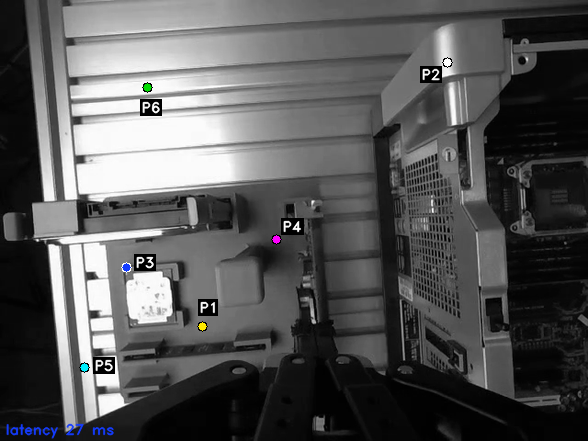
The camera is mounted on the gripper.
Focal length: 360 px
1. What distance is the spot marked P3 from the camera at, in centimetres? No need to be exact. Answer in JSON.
{"result_cm": 35}
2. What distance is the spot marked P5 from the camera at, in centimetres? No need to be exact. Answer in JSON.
{"result_cm": 38}
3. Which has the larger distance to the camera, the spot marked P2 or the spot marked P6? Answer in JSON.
{"result": "spot marked P6"}
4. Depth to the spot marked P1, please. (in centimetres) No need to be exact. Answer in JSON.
{"result_cm": 37}
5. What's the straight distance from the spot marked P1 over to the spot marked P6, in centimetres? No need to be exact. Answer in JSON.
{"result_cm": 25}
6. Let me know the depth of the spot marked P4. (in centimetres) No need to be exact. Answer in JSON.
{"result_cm": 37}
